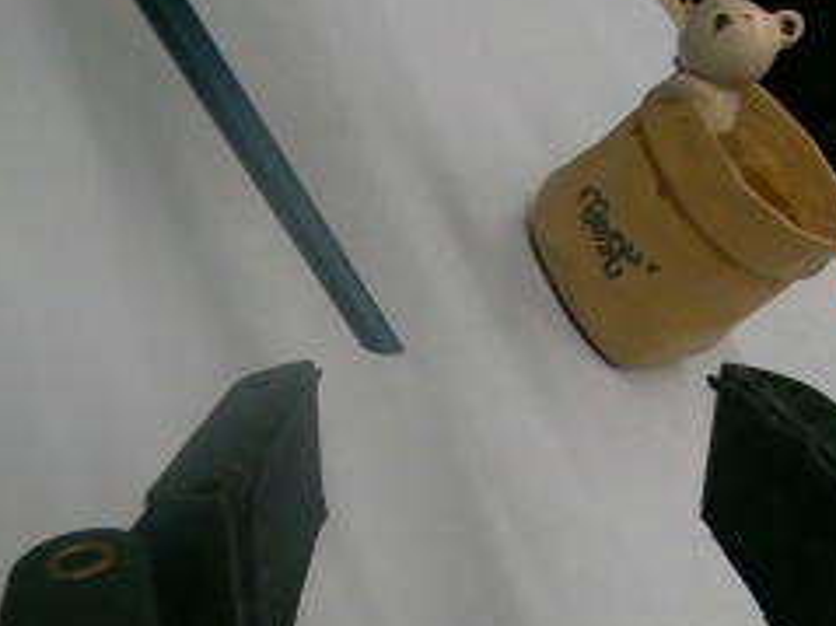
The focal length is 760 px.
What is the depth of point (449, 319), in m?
0.234
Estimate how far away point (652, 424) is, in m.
0.261
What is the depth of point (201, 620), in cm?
7.1
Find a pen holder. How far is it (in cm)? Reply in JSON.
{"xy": [690, 236], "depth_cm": 22.5}
